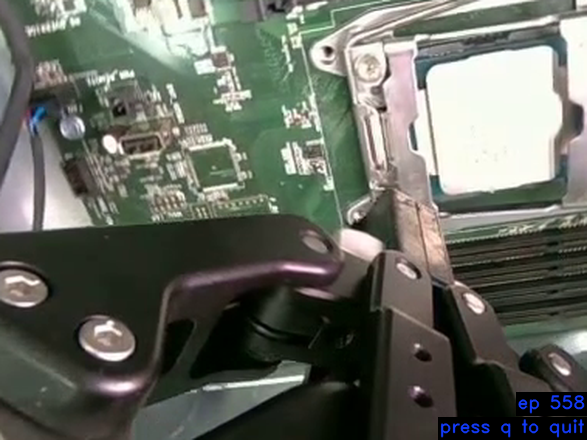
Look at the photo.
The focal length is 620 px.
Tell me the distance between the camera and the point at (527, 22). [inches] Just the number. 7.0
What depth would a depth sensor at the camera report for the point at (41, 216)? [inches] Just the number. 9.6
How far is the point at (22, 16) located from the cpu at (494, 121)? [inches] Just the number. 5.8
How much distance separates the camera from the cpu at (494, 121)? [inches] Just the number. 7.3
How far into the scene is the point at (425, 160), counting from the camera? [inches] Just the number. 7.7
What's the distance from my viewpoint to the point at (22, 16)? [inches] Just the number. 7.8
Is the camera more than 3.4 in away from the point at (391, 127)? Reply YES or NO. YES
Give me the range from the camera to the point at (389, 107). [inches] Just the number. 7.5
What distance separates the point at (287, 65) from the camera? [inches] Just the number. 7.7
